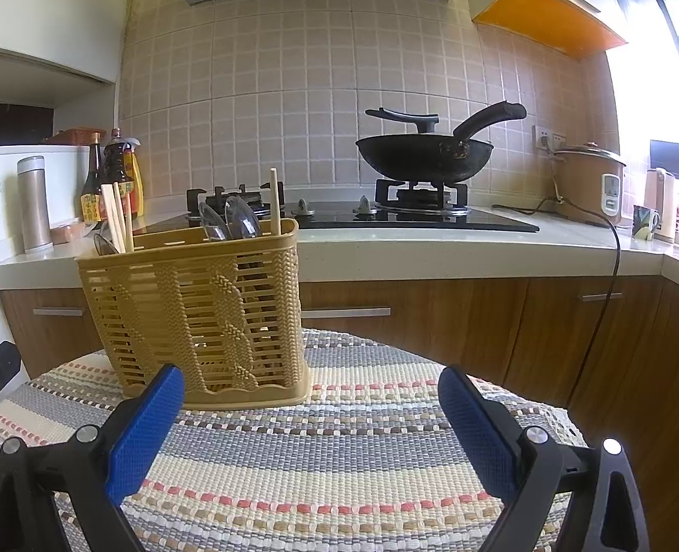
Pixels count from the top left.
[INFO] the tan slatted utensil basket near x=203, y=319 distance from viewpoint: 8 inches
[INFO] the surface at x=207, y=219 vs the black wok near x=422, y=154 closest: The surface at x=207, y=219
[INFO] true distance the white kitchen counter near x=417, y=253 to the black wok near x=422, y=154: 11 inches
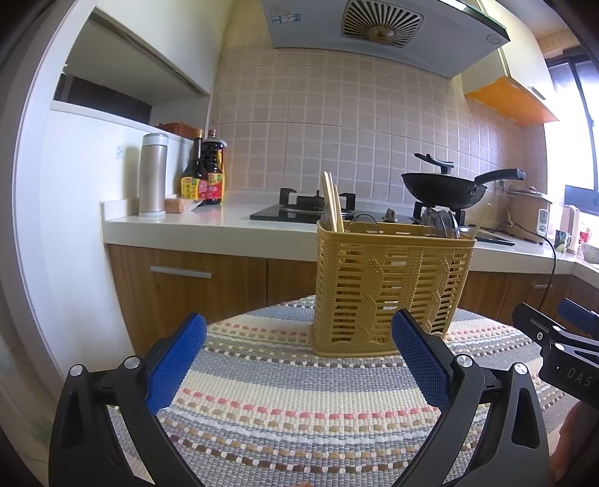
[INFO] the steel flask near x=153, y=175 distance from viewpoint: 18 inches
[INFO] the white kitchen counter near x=194, y=225 vs the striped woven mat near x=300, y=406 closest: The striped woven mat
[INFO] true distance the striped woven mat near x=300, y=406 to the white kitchen counter near x=194, y=225: 13 inches
